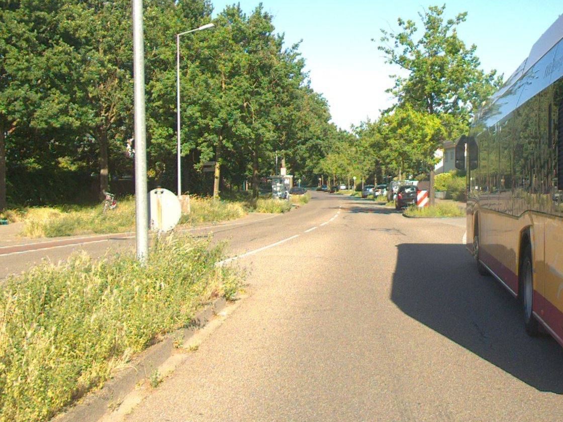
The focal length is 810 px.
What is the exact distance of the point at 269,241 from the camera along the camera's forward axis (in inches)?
932

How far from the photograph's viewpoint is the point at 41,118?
3549 centimetres

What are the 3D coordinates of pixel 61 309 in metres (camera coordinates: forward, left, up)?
(6.70, 1.74, -0.74)

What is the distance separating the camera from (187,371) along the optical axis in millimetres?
7070

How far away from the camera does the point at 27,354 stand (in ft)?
18.4

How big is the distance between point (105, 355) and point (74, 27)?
3360 cm

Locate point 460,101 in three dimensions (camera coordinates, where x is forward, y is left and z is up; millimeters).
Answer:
(38992, -8754, 5100)

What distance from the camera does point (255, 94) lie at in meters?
44.7

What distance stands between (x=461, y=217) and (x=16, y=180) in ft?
83.4

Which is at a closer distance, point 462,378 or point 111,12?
point 462,378

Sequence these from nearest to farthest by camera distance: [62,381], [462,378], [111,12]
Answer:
[62,381]
[462,378]
[111,12]

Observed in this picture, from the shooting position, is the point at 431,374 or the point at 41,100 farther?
the point at 41,100

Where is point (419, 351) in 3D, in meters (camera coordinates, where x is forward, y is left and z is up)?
(7.75, -1.33, -1.29)

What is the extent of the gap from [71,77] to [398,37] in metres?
16.3

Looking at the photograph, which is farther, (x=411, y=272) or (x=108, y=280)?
(x=411, y=272)

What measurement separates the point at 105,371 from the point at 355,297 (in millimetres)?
5766

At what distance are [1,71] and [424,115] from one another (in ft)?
65.5

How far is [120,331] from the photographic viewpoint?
603 centimetres

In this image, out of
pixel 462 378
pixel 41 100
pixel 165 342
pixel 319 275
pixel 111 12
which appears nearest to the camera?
pixel 462 378

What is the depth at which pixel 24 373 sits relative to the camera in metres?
5.06

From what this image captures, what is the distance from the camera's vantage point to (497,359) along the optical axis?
727cm

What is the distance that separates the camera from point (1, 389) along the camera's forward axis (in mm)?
4654

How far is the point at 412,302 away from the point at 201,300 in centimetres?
353
